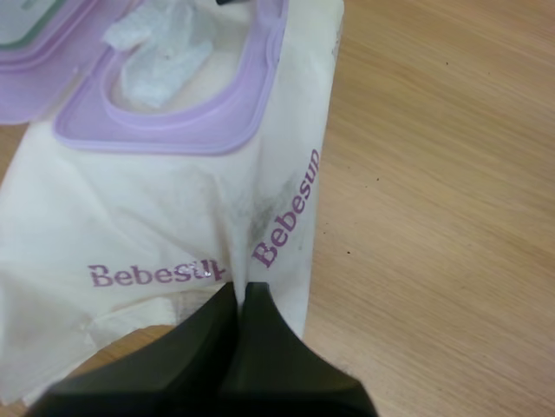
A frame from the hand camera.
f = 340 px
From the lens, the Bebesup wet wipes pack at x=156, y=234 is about 0.142 meters away.
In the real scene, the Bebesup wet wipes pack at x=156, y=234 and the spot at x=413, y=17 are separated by 0.286 meters, point to point.
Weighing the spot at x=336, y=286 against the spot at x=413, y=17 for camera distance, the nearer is the spot at x=336, y=286.
